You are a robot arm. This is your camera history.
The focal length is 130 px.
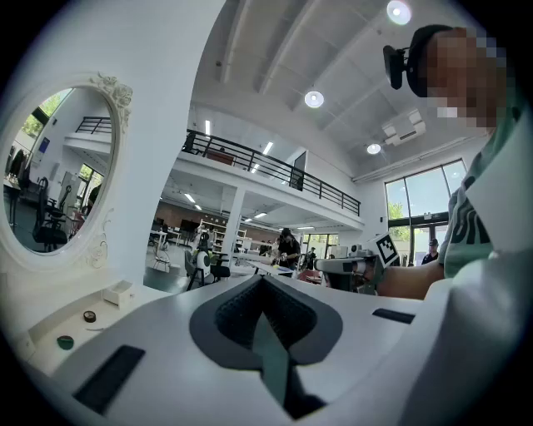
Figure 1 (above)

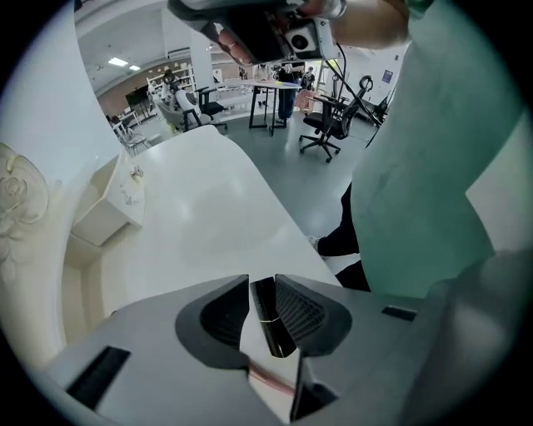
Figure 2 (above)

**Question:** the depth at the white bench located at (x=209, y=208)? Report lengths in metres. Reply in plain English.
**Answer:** Its depth is about 0.18 m.

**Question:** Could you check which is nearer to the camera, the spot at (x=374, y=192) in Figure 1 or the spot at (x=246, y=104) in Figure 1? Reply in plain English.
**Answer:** Should be the spot at (x=246, y=104) in Figure 1.

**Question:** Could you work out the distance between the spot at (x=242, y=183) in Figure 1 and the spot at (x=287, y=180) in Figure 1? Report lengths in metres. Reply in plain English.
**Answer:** That's roughly 1.50 m.

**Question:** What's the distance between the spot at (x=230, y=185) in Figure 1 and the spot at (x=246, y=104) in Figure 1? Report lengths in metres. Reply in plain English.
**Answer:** 2.94 m or so.

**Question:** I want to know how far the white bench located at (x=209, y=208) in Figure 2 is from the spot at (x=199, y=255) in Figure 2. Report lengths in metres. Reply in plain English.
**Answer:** My estimate is 0.07 m.

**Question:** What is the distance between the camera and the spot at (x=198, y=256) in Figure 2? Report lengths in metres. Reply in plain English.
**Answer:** Looks like 0.15 m.

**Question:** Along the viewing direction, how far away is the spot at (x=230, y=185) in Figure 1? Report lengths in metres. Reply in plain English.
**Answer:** Roughly 2.87 m from the viewpoint.

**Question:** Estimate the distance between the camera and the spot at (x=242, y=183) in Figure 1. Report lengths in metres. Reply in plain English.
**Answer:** Maybe 2.97 m.

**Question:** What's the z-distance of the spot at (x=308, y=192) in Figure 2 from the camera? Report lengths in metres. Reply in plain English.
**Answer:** Close to 1.29 m.

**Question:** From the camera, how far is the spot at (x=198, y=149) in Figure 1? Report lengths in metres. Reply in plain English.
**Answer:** Maybe 2.88 m.

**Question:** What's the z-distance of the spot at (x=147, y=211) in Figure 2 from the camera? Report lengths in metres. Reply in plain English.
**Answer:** The spot at (x=147, y=211) in Figure 2 sits about 0.18 m away.

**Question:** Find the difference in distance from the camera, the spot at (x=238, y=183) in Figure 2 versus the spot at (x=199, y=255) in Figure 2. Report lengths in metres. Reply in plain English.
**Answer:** Roughly 0.06 m.

